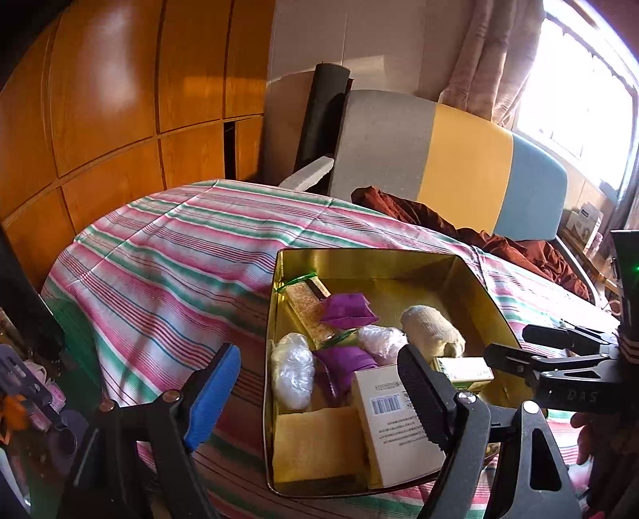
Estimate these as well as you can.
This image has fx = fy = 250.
Measured from the camera, the white barcode box @ 393,423 is 14.7 centimetres away.
Seen from the camera, the gold tin box @ 368,264 lies at a depth of 34.1 centimetres.
The camera is separated from the yellow sponge @ 316,443 by 15.0 centimetres.
The segment joining the striped chair @ 459,160 and the gold tin box @ 368,264 has a length of 81.7 centimetres.
The striped chair @ 459,160 appears at a camera distance of 78.9 centimetres.
Seen from the camera, the snack bar @ 308,308 lies at a depth of 28.0 centimetres.
